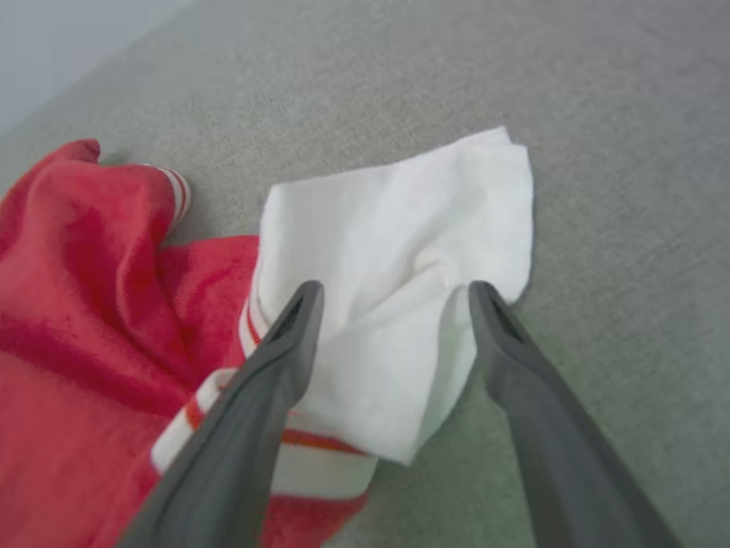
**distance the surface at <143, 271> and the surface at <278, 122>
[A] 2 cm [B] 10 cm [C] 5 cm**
[B]

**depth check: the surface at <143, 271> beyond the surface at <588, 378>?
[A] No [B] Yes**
[B]

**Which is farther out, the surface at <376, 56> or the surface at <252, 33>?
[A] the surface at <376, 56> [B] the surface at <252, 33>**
[B]

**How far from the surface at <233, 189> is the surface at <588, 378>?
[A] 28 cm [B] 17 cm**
[B]

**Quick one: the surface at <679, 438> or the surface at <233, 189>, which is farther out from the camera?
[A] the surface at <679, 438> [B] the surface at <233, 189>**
[B]

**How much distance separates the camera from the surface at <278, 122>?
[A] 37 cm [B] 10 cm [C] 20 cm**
[C]

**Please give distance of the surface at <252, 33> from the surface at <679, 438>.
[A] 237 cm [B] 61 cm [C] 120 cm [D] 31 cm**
[D]

